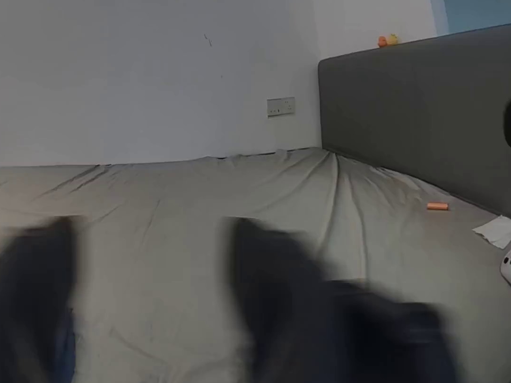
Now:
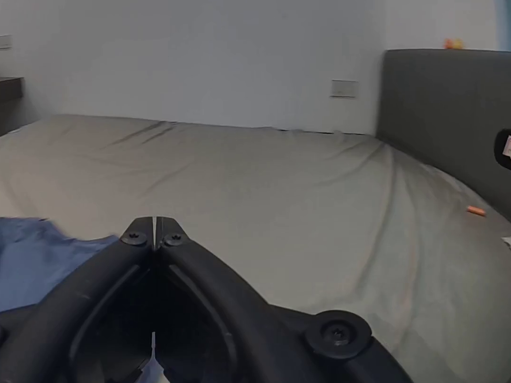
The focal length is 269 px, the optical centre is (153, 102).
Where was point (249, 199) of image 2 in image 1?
[171, 241]
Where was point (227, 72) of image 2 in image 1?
[156, 107]
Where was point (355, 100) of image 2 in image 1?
[295, 116]
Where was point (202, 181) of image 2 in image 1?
[125, 227]
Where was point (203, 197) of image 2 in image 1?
[123, 245]
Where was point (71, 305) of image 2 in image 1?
on the gripper
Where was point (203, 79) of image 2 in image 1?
[133, 118]
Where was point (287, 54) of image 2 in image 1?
[216, 81]
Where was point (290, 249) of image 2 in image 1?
[209, 294]
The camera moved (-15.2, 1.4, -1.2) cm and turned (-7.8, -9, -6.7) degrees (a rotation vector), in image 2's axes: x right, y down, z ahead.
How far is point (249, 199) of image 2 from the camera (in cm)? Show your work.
Same point in image 1: (171, 241)
Lens distortion: too large to triangulate
Estimated depth ≈ 68.7 cm
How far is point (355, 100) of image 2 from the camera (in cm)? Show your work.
Same point in image 1: (295, 116)
Lens distortion: too large to triangulate
Estimated depth ≈ 127.0 cm
